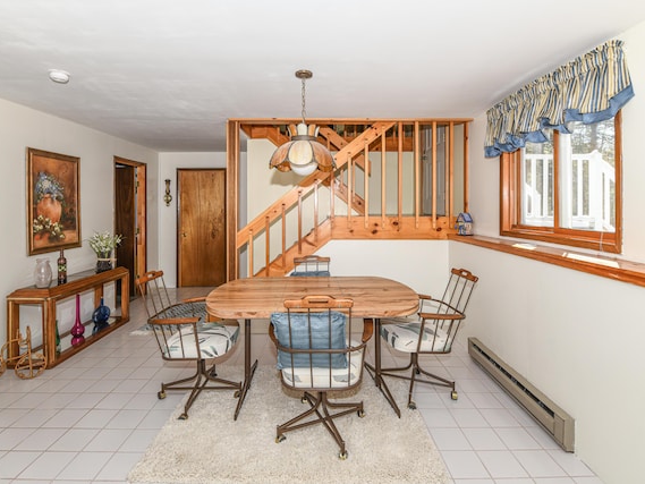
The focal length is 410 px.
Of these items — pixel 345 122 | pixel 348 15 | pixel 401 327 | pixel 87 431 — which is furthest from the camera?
pixel 345 122

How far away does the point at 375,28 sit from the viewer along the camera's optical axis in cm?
222

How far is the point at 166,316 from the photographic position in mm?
4771

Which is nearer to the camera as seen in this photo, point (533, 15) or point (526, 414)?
point (533, 15)

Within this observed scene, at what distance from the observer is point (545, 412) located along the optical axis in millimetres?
2496

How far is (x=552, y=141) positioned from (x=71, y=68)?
139 inches

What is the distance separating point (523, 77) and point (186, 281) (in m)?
5.87

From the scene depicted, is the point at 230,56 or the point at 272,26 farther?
the point at 230,56

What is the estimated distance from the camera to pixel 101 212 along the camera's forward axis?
5.04 m

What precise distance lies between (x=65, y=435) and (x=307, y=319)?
1706mm

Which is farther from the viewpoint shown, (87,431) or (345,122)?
(345,122)

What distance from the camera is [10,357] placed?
3.43 meters

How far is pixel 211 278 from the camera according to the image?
23.1ft

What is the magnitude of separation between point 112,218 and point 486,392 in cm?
482

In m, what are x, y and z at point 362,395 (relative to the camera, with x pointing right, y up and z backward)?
(0.29, -1.12, -2.97)

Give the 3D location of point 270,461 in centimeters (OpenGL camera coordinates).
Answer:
(-28, -119, -219)

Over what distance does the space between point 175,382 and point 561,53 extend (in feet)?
11.4

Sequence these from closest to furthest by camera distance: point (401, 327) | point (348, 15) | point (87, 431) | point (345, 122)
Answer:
1. point (348, 15)
2. point (87, 431)
3. point (401, 327)
4. point (345, 122)

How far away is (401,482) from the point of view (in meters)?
2.03

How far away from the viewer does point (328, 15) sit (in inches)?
81.1

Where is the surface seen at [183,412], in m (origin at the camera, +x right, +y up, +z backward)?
(-0.94, -1.14, -2.72)

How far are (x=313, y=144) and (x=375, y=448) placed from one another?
1954mm

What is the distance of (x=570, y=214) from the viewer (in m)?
2.94
